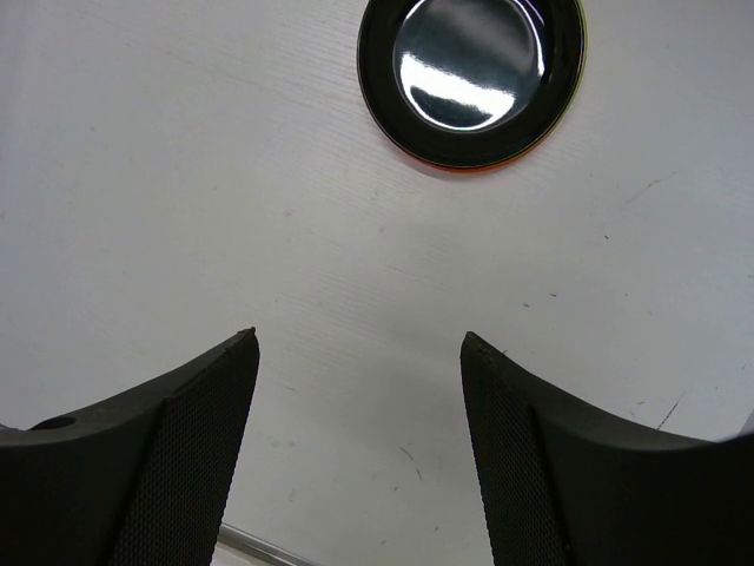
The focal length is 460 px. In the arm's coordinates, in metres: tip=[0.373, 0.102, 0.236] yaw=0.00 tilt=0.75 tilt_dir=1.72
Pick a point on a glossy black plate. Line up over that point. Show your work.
Glossy black plate: at (471, 71)
Where the gripper would land: (408, 269)
Gap right in the image ≈ 0.043 m
Gap up in the image ≈ 0.143 m
Image right, in the arm's axes = (cos(yaw), sin(yaw)) = (cos(0.00), sin(0.00)) = (1.000, 0.000)
Image up, in the arm's axes = (-sin(yaw), cos(yaw)) = (0.000, 1.000)
Move = gap right · image right + gap up · image up = 0.043 · (1.000, 0.000) + 0.143 · (0.000, 1.000) = (0.043, 0.143) m
New position = tip + move = (0.373, 0.102) + (0.043, 0.143) = (0.416, 0.245) m
Length of the move = √(0.043² + 0.143²) = 0.149 m
Already lined up (within 0.02 m)? 0.149 ≥ 0.02, so no
